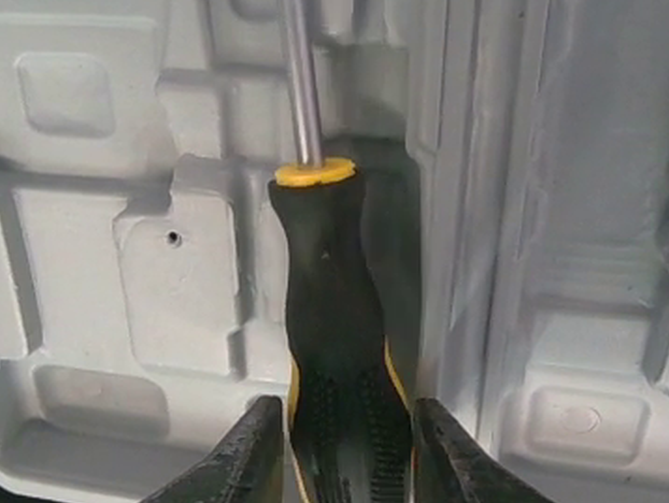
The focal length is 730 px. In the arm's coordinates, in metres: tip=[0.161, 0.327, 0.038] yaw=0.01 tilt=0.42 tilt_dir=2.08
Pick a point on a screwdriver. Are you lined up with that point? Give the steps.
Screwdriver: pixel (348, 412)
Going straight down, the gripper lands at: (348, 409)
Error right in the image ≈ 0.002 m
Error up in the image ≈ 0.006 m
Image right, in the arm's axes = (cos(yaw), sin(yaw)) = (cos(0.01), sin(0.01)) = (1.000, 0.010)
Image up, in the arm's axes = (-sin(yaw), cos(yaw)) = (-0.010, 1.000)
Move = error right * image right + error up * image up = 0.002 * (1.000, 0.010) + 0.006 * (-0.010, 1.000) = (0.002, 0.006) m
Goal = tip + move = (0.161, 0.327) + (0.002, 0.006) = (0.163, 0.333) m
Distance to move = sqrt(0.002^2 + 0.006^2) = 0.006 m
Lined up (within 0.02 m)? 0.006 < 0.02, so yes
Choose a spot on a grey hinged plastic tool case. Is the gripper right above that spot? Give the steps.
Grey hinged plastic tool case: pixel (660, 94)
Going straight down, the gripper lands at: (348, 409)
Error right in the image ≈ 0.053 m
Error up in the image ≈ 0.060 m
Image right, in the arm's axes = (cos(yaw), sin(yaw)) = (cos(0.01), sin(0.01)) = (1.000, 0.010)
Image up, in the arm's axes = (-sin(yaw), cos(yaw)) = (-0.010, 1.000)
Move = error right * image right + error up * image up = 0.053 * (1.000, 0.010) + 0.060 * (-0.010, 1.000) = (0.052, 0.061) m
Goal = tip + move = (0.161, 0.327) + (0.052, 0.061) = (0.213, 0.388) m
Distance to move = sqrt(0.052^2 + 0.061^2) = 0.080 m
Lined up (within 0.02 m)? 0.080 >= 0.02, so no
